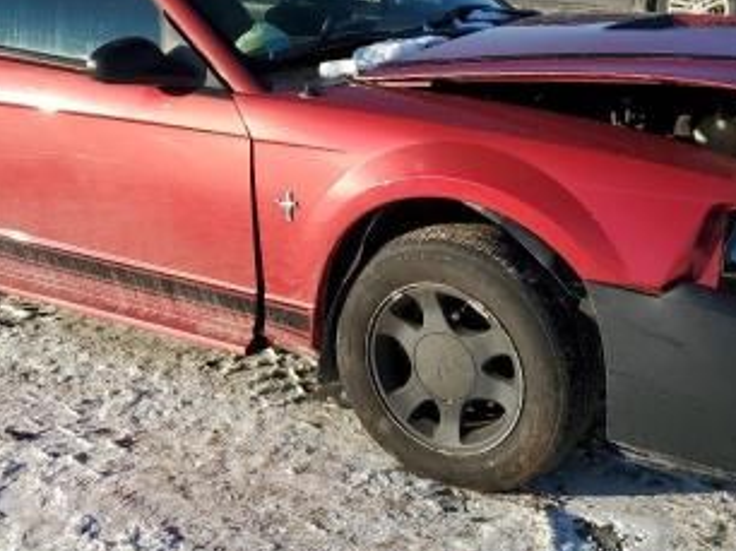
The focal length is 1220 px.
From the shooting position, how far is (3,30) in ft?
13.1

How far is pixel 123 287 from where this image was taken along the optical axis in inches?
148

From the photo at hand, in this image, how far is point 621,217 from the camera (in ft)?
9.47

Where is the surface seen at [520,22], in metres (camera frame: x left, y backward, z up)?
(-0.51, -4.04, 0.84)

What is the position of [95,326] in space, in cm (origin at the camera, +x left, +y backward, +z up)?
(99, -441, -18)

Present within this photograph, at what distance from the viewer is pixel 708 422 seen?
2868mm

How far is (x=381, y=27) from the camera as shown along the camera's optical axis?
12.9 ft

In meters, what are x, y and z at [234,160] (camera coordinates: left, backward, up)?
(0.37, -3.39, 0.32)

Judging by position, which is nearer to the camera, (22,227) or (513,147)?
(513,147)

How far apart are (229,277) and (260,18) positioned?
2.70 ft

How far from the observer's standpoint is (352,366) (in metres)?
3.31

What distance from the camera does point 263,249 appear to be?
3423 mm

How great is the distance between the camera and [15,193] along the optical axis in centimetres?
392

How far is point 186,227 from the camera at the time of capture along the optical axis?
11.6 ft

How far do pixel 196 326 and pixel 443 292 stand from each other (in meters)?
0.89

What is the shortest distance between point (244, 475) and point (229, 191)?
78 centimetres

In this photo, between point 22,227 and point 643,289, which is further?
point 22,227

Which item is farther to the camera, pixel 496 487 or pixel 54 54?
pixel 54 54

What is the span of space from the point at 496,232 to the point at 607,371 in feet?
1.44

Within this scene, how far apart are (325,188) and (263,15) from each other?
0.77 metres

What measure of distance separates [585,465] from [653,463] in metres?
0.38
